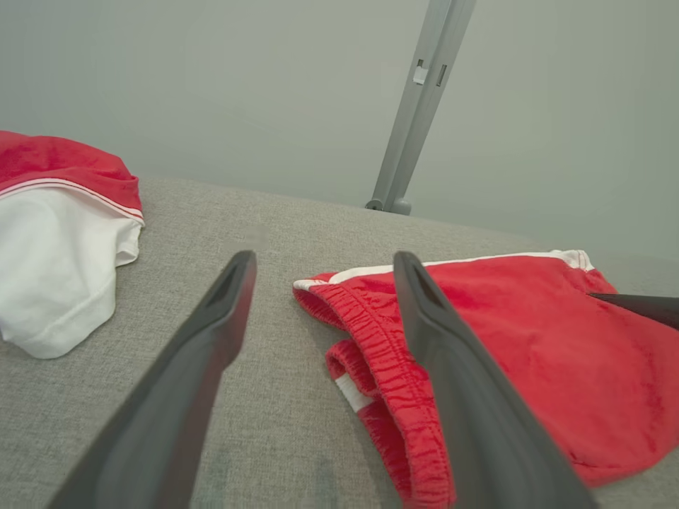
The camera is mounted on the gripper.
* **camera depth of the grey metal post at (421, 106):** 616 mm
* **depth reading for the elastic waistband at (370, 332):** 180 mm
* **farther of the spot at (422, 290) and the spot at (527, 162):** The spot at (527, 162)
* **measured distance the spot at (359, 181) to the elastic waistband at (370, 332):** 544 mm
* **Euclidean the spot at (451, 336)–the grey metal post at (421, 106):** 621 mm
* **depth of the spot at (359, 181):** 690 mm
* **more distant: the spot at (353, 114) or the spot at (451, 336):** The spot at (353, 114)
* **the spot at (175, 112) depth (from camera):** 590 mm
